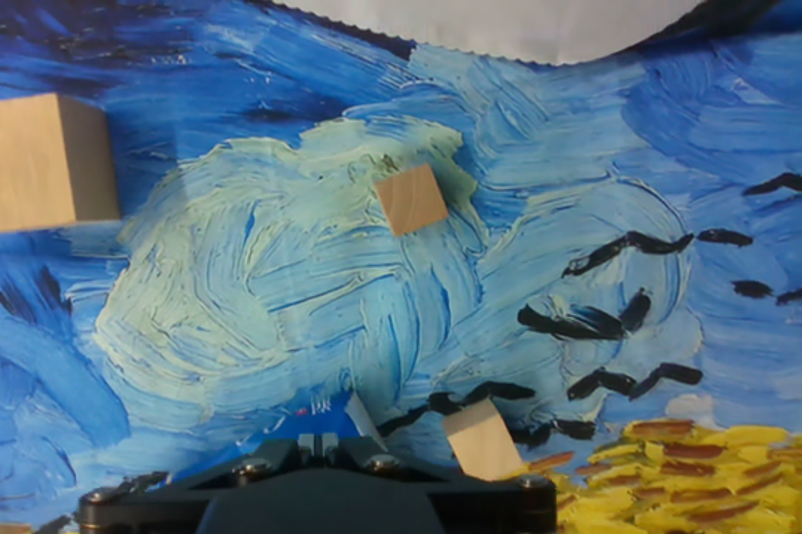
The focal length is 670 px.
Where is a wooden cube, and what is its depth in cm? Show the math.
Position in the image: (26, 146)
Opposite edges: (19, 99), (36, 227)
Apparent size = sqrt((36 - 19)^2 + (227 - 99)^2) = 129 px
Actual size: about 6.0 cm
Depth = focal length * actual size / apparent size = 670 * 6.0 / 129 = 31.2 cm
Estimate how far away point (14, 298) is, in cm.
37.6
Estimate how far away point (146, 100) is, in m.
0.366
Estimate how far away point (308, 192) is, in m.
0.369
